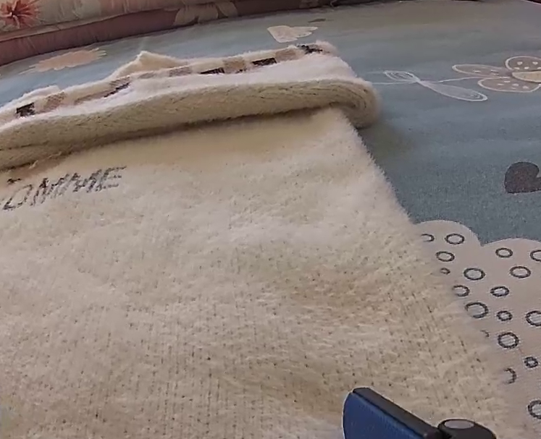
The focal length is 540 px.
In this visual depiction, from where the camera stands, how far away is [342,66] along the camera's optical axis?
16.52 inches

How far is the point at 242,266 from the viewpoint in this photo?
22.0cm

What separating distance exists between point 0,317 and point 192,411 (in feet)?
0.35

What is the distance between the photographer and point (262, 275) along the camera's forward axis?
21.3 cm

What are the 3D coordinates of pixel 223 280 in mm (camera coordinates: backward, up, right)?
(-213, -24, -19)

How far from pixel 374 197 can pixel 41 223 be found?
0.17 m

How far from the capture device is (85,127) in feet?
1.20

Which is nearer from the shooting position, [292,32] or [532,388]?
[532,388]

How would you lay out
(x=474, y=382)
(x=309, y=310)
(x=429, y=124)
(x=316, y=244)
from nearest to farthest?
(x=474, y=382) → (x=309, y=310) → (x=316, y=244) → (x=429, y=124)

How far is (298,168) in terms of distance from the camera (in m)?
0.29

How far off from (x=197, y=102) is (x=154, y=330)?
20.9 cm

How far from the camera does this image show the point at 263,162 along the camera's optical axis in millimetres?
308

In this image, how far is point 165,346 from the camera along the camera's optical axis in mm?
183

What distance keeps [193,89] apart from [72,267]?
177mm

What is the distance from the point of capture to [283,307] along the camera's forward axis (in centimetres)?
19.6

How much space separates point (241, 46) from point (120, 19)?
407 millimetres

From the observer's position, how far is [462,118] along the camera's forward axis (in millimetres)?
370

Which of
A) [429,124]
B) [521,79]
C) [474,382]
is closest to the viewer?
[474,382]

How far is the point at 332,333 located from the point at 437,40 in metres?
0.54

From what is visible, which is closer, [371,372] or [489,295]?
[371,372]

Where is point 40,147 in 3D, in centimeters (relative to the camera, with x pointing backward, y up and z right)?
(-37.5, 5.6, -16.8)

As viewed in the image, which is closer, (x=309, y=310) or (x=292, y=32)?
(x=309, y=310)

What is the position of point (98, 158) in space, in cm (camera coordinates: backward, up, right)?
(-35.3, 4.3, -11.5)
